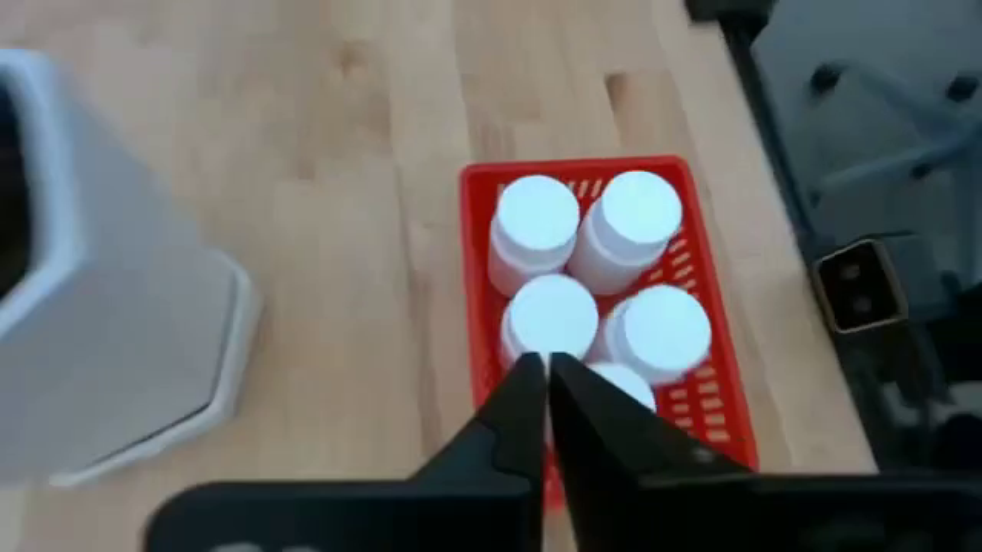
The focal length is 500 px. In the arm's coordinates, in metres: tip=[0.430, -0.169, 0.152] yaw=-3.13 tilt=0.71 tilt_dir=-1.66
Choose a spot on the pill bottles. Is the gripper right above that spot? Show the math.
Pill bottles: pixel (536, 218)
Going straight down, the gripper lands at: (489, 424)
Error right in the picture ~ 0.014 m
Error up in the picture ~ 0.079 m
Picture right, in the arm's axes = (cos(yaw), sin(yaw)) = (cos(-3.13), sin(-3.13)) = (-1.000, -0.012)
Picture up, in the arm's axes = (-sin(yaw), cos(yaw)) = (0.012, -1.000)
Move = error right * picture right + error up * picture up = 0.014 * (-1.000, -0.012) + 0.079 * (0.012, -1.000) = (-0.013, -0.079) m
Target = tip + move = (0.430, -0.169) + (-0.013, -0.079) = (0.417, -0.248) m
Length of the move = sqrt((-0.013)**2 + (-0.079)**2) = 0.080 m
Lined up (within 0.02 m)? 0.080 >= 0.02, so no
